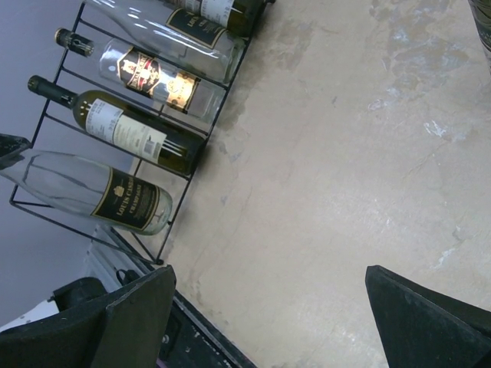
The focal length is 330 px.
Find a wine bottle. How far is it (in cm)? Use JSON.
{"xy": [76, 184], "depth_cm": 45.3}
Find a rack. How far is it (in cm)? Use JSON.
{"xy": [150, 257], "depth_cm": 63.7}
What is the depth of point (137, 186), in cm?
51.0
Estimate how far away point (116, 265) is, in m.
0.713
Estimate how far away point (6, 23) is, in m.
0.583
